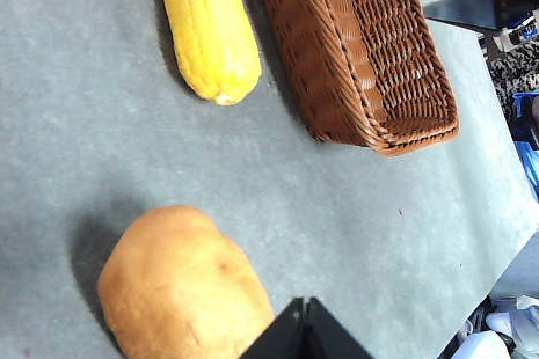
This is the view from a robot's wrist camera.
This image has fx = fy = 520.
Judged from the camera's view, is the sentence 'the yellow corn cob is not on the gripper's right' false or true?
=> True
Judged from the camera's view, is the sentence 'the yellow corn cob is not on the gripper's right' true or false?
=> True
